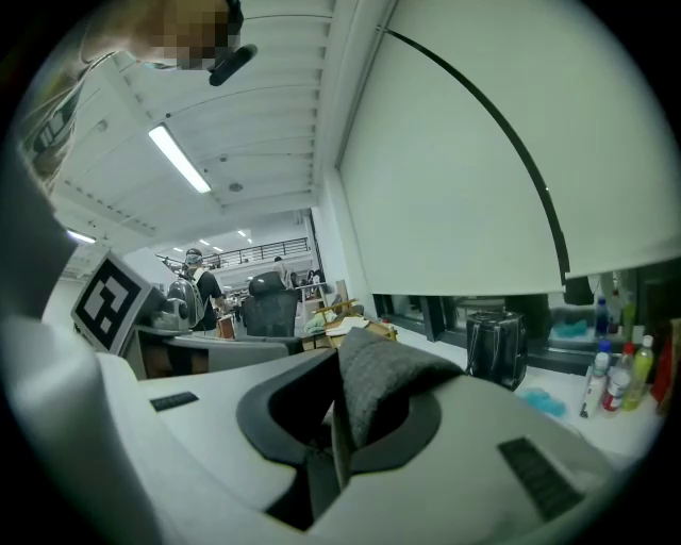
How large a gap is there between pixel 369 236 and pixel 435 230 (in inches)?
33.61

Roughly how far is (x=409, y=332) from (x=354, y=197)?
151.1 cm

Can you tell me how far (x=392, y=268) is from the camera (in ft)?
4.24

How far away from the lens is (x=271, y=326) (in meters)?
1.16

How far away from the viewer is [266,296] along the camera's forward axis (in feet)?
4.13

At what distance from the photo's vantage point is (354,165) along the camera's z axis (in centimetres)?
154.5

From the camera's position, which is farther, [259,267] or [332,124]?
[259,267]

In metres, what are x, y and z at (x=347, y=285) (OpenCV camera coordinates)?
(0.079, 0.205, 2.100)

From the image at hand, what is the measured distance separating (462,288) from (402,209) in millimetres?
621

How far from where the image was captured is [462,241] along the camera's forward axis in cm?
62.6

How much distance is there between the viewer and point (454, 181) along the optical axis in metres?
0.58

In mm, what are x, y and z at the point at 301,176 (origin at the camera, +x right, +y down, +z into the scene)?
(-679, -1610, 2487)

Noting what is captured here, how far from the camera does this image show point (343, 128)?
142.3cm

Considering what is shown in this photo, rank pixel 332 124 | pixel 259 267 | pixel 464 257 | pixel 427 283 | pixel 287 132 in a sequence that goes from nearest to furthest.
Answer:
pixel 464 257 → pixel 427 283 → pixel 332 124 → pixel 287 132 → pixel 259 267

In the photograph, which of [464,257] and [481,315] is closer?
[481,315]

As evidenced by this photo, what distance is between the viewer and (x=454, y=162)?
0.54 m

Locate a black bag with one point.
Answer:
(496, 346)

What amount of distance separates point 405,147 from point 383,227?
0.63m
